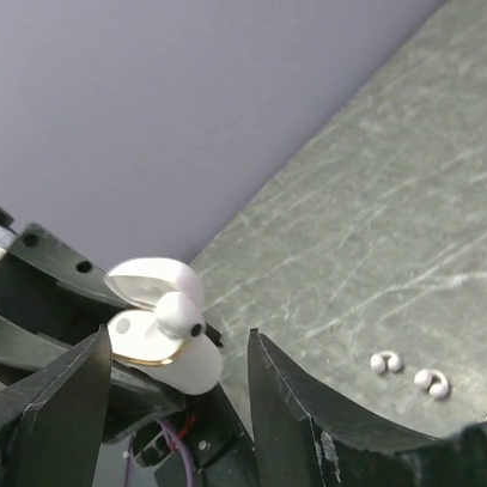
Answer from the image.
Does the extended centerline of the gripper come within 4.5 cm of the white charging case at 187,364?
yes
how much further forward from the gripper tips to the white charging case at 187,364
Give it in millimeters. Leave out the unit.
6
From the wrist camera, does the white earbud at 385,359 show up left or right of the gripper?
right
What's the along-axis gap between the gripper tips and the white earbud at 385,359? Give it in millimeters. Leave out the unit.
154
